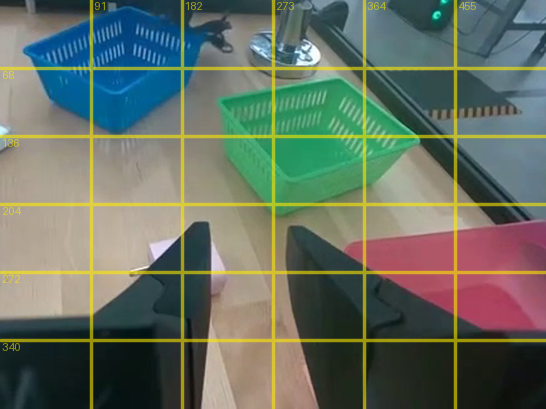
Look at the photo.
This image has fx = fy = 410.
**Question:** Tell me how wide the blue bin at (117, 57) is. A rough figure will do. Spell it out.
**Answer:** seventeen centimetres

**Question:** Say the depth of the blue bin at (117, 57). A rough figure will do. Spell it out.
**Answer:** forty-eight centimetres

